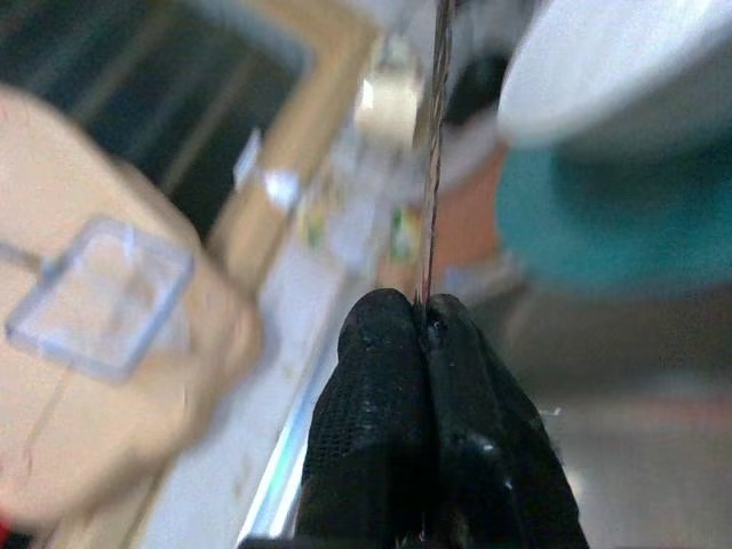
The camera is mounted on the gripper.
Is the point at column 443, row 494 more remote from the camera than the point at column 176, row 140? no
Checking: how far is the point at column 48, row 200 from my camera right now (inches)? 17.4 inches
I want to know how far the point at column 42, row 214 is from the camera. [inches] 17.1 inches
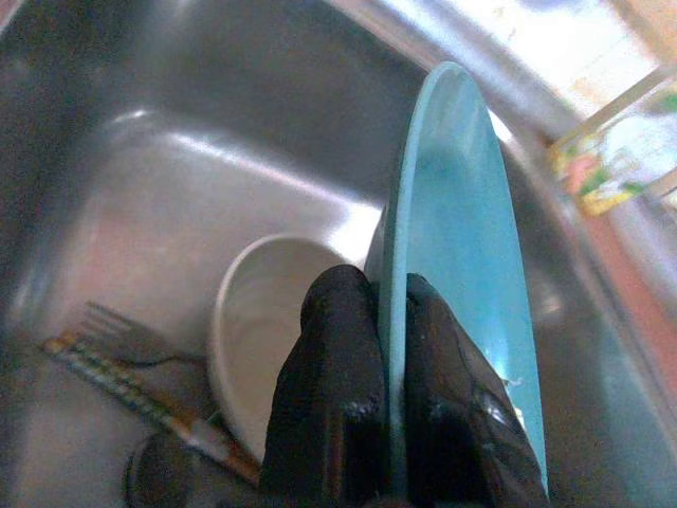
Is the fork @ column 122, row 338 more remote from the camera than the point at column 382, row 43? no
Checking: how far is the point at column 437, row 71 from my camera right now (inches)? 5.1 inches
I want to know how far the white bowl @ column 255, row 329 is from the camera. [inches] 11.7 inches
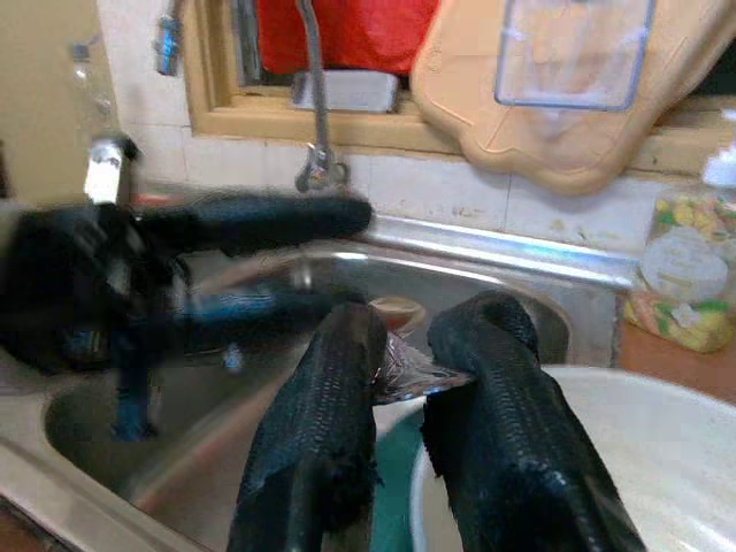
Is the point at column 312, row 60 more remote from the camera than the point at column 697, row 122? yes
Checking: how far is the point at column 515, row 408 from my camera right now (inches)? 2.5 inches
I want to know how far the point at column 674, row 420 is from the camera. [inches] 7.7 inches
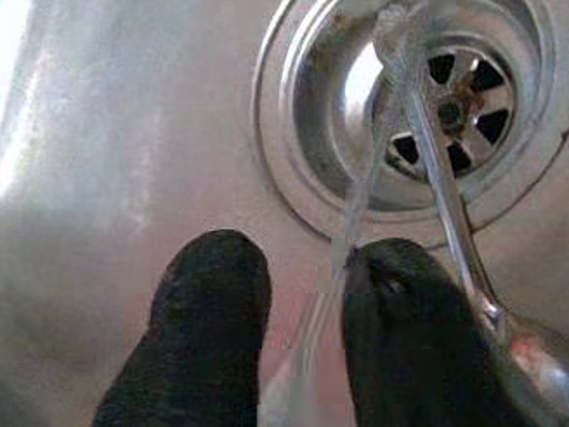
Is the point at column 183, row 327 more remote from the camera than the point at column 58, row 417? no
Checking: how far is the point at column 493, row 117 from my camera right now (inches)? 8.0 inches
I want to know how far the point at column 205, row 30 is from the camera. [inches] 9.8 inches
